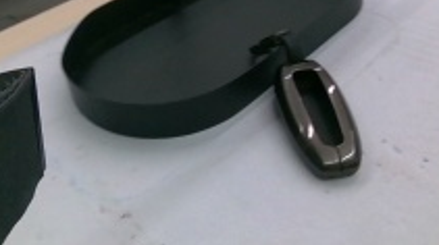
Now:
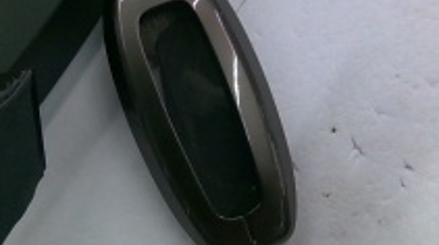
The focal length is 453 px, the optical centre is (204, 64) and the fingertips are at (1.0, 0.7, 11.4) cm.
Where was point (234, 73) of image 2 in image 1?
[332, 93]
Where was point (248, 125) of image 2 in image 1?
[338, 113]
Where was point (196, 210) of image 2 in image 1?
[309, 145]
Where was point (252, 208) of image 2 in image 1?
[339, 144]
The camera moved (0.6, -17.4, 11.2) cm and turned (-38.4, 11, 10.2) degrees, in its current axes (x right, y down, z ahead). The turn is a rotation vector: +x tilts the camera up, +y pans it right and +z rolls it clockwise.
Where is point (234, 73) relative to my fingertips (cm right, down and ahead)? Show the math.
Same point in image 1: (332, 93)
Lens distortion: small
Without the rotation = (332, 93) rotated by (38.4, -11, -10.2) degrees = (229, -265)
Shift in y = -265 - 73 = -338 px
Pixels from centre = -265 - 64 = -329 px
Depth = (focal length × move down - pixels from centre × move ahead) / shift = (453 × (-17.4) - (-329) × 11.2) / (-338) = (-7882.2 - (-3684.8)) / (-338) = -4197.4 / (-338) = 12.4 cm
Right of the camera = (x - centre x) × depth / focal length = (234 - 204) × 12.4 / 453 = 0.8 cm
Down from the camera = (y - centre y) × depth / focal length = (73 - 64) × 12.4 / 453 = 0.2 cm
From the fingertips = (right, down, depth) - fingertips = (0.8, 0.2, 12.4) - (1.0, 0.7, 11.4) = (-0.2, -0.5, 1.0) cm
Is that point where the fingertips would close? maybe
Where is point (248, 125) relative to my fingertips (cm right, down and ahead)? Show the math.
Same point in image 1: (338, 113)
Lens distortion: small
Without the rotation = (338, 113) rotated by (38.4, -11, -10.2) degrees = (237, -238)
Shift in y = -238 - 125 = -363 px
Pixels from centre = -238 - 64 = -302 px
Depth = (focal length × move down - pixels from centre × move ahead) / shift = (453 × (-17.4) - (-302) × 11.2) / (-363) = (-7882.2 - (-3382.4)) / (-363) = -4499.8 / (-363) = 12.4 cm
Right of the camera = (x - centre x) × depth / focal length = (248 - 204) × 12.4 / 453 = 1.2 cm
Down from the camera = (y - centre y) × depth / focal length = (125 - 64) × 12.4 / 453 = 1.7 cm
From the fingertips = (right, down, depth) - fingertips = (1.2, 1.7, 12.4) - (1.0, 0.7, 11.4) = (0.2, 1.0, 1.0) cm
Is that point where the fingertips would close? maybe
